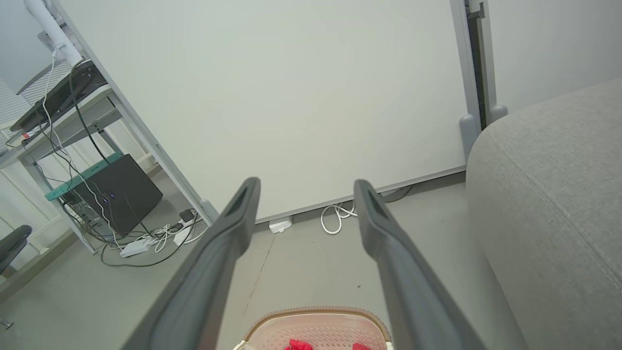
| depth reading for point 485,195 | 37.3cm |
| point 436,97 vs point 180,315 farther | Point 436,97 |
| farther object (point 295,252 | point 376,240) | Point 295,252 |
| viewer distance to point 276,35 | 61.1cm |
| camera range to point 130,46 | 67.6cm |
| point-to-point distance point 376,240–point 485,195 | 39.1cm |
